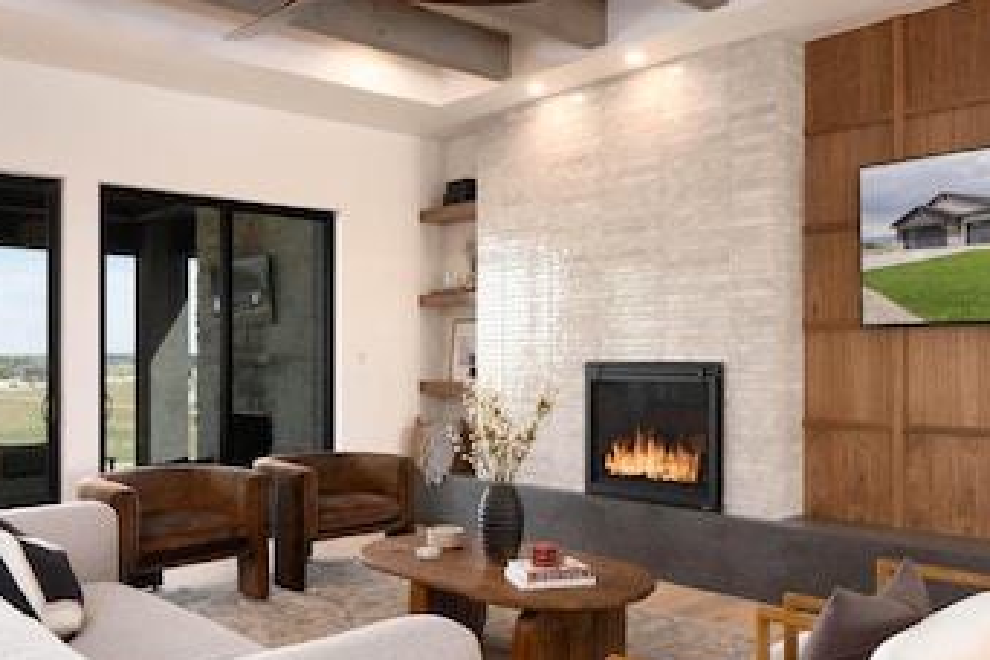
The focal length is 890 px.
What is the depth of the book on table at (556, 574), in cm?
342.0
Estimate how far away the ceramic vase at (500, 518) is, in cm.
382.4
